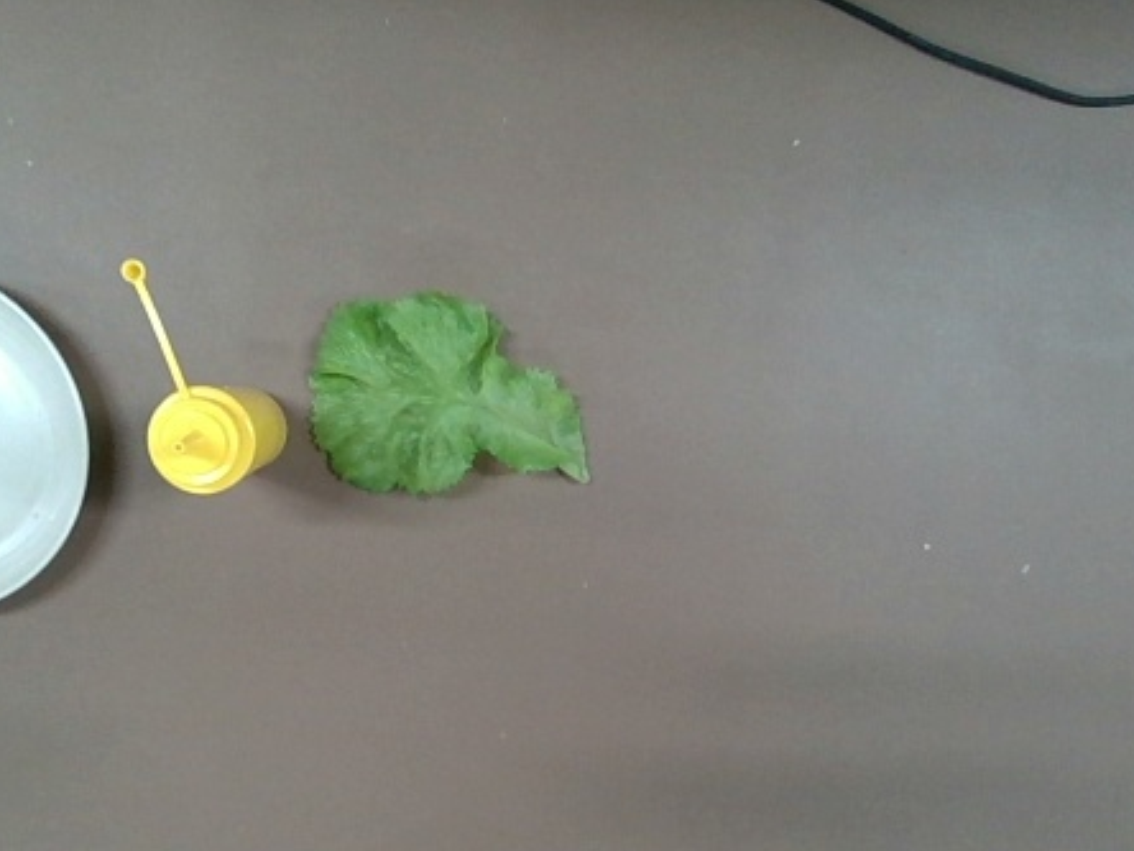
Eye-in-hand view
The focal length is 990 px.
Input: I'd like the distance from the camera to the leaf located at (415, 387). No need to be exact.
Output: Roughly 57 centimetres.
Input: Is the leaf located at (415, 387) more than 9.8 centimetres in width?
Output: yes
